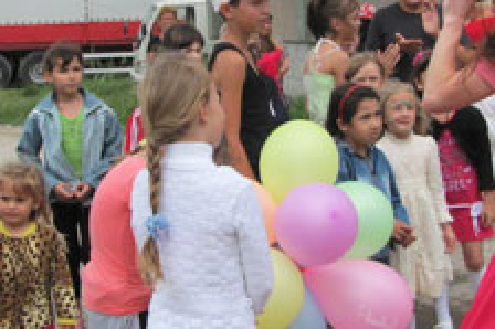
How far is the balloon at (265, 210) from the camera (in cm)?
411.5
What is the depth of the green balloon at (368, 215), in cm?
432.4
